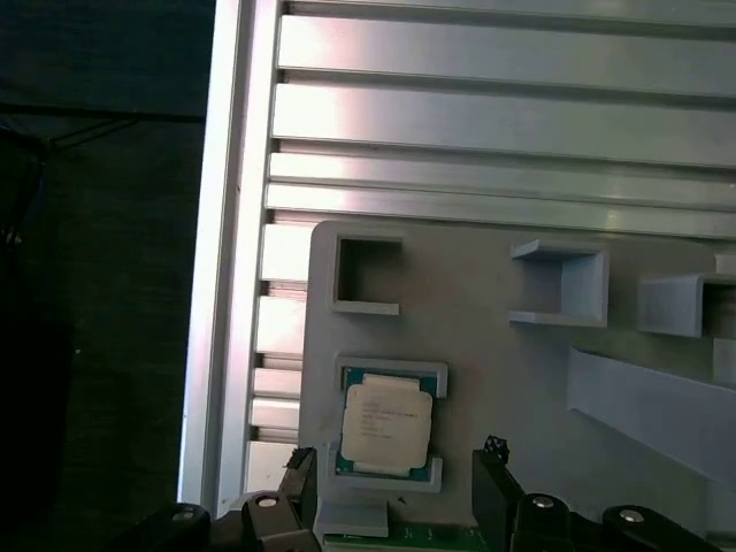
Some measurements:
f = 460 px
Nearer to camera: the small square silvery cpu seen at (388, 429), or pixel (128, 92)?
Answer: the small square silvery cpu seen at (388, 429)
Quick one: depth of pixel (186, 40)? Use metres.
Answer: 1.121 m
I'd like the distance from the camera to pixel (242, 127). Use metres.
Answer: 0.259 m
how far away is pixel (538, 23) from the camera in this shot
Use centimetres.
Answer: 25.4 cm
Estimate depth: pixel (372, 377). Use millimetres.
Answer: 228 mm
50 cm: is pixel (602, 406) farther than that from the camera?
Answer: no
